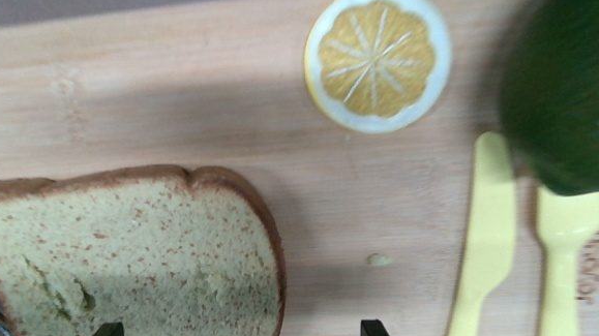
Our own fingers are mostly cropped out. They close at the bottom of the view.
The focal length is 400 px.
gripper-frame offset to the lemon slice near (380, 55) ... 6 centimeters to the right, 11 centimeters up and 1 centimeter forward.
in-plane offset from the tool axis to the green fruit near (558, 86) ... 10 centimeters to the right and 9 centimeters up.
